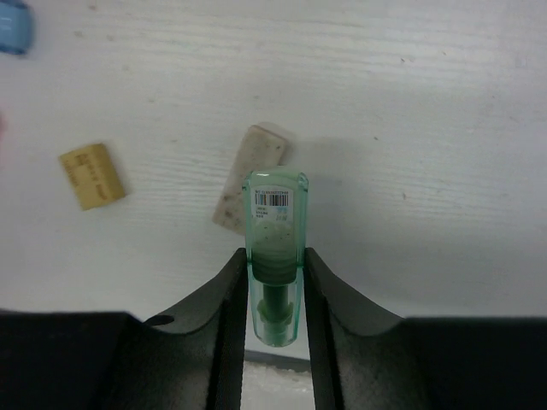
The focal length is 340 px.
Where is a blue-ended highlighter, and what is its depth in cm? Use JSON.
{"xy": [18, 33], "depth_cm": 16.7}
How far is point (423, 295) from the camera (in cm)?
17.9
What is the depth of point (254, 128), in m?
0.167
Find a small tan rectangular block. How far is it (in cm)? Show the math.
Location: (88, 166)
Endpoints: (80, 148), (104, 205)
Size in the image = √((104 − 80)² + (205 − 148)²) = 62 px
Real size ≈ 3.2 cm
Depth = focal length × real size ÷ size in the image = 340 × 3.2 ÷ 62 = 17.5 cm
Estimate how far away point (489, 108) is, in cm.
15.2
